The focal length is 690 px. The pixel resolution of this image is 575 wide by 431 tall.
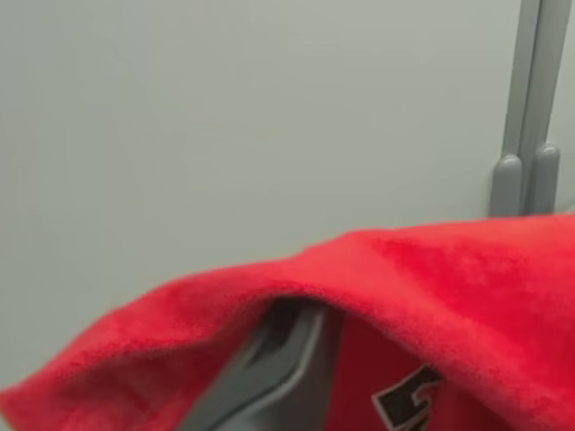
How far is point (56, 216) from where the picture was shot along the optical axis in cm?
59.3

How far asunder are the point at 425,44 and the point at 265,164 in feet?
0.646

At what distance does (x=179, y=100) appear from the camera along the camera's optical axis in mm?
589

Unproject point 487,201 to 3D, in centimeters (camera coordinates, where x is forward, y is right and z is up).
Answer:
(81.0, 24.2, 1.9)

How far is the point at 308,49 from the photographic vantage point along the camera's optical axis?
2.024 ft

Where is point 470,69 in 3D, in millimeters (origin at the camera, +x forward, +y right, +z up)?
(706, 191, 157)

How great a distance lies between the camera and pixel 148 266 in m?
0.650

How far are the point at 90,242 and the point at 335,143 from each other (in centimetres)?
23.2

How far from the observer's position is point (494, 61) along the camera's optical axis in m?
0.714

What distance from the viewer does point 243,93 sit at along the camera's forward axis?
0.611 m

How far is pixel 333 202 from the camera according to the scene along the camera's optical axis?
0.707m

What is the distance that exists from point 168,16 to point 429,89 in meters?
0.270

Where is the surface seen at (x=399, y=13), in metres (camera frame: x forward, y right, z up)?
(0.640, 0.105, 0.191)

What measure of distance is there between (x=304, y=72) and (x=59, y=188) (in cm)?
22.0

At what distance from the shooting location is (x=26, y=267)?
1.977 ft

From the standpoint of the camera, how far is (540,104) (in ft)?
2.540
